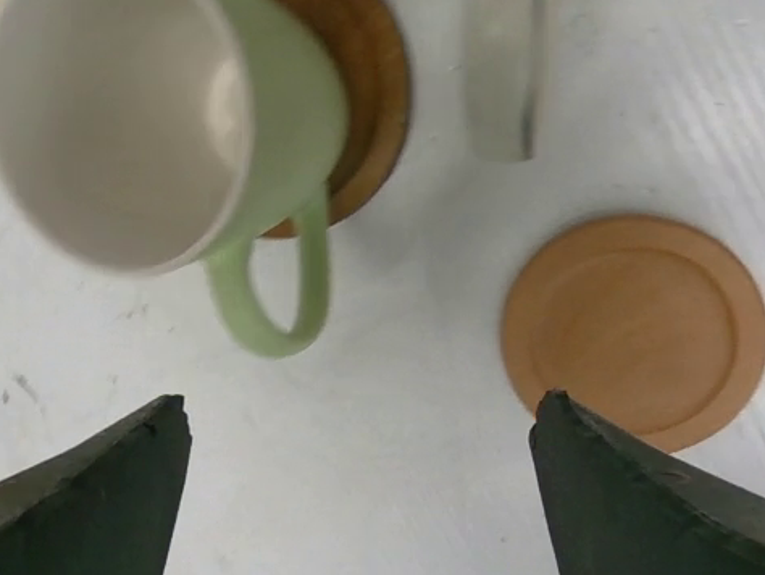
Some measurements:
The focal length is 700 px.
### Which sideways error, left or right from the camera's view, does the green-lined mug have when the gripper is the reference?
left

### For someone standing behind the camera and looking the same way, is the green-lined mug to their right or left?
left

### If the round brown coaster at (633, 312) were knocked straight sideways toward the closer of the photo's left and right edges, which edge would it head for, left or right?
right

